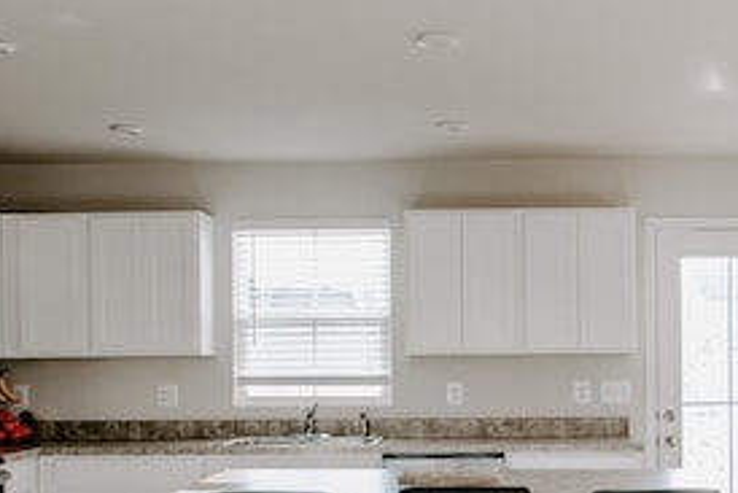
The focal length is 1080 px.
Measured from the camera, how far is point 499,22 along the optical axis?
367cm

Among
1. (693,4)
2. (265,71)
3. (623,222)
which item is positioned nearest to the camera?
(693,4)

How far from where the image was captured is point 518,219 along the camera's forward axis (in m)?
5.83

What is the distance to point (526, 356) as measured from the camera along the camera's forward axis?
6.08 metres

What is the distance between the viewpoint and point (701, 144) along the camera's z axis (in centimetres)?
564

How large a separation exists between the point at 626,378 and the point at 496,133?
1630 millimetres

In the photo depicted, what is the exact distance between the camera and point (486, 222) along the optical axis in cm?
586

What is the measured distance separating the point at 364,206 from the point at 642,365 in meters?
1.82

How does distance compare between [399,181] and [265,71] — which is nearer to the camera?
[265,71]

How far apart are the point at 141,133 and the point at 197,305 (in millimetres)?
1008

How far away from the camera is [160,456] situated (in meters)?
5.51

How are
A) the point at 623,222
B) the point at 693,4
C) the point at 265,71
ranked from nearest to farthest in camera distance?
1. the point at 693,4
2. the point at 265,71
3. the point at 623,222

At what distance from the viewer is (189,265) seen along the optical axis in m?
6.00

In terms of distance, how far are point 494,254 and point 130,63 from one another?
7.69 feet

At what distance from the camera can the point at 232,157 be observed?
6.15m

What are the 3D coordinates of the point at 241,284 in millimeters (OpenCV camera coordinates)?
(-724, 226, 6277)

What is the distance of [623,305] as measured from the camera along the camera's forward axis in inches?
226

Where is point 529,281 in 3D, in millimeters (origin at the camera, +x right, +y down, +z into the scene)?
(873, 192, 5799)

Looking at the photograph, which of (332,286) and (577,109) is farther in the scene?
(332,286)

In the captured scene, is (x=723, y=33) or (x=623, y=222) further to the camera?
(x=623, y=222)

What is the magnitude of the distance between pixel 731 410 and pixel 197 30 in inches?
145

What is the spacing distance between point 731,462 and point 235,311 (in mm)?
2952

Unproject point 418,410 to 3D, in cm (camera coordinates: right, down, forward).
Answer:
(29, 94, 611)
